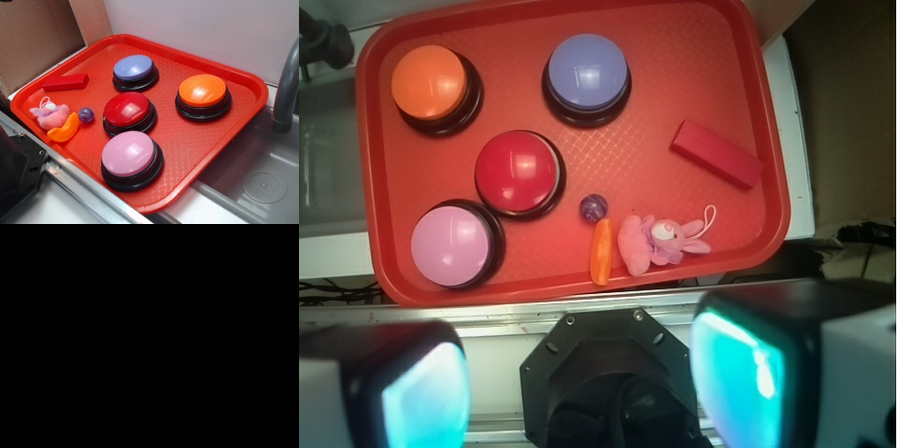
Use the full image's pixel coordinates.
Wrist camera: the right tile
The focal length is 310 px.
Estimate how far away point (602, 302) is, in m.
0.28
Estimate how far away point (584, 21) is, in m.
0.30
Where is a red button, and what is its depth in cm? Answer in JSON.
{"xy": [518, 168], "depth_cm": 26.3}
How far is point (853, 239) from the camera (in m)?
0.27
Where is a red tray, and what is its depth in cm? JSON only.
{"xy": [711, 56], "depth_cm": 30.1}
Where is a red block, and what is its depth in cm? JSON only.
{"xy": [715, 153], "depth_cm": 28.9}
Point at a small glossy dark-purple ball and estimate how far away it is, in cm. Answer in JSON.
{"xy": [594, 206], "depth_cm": 27.6}
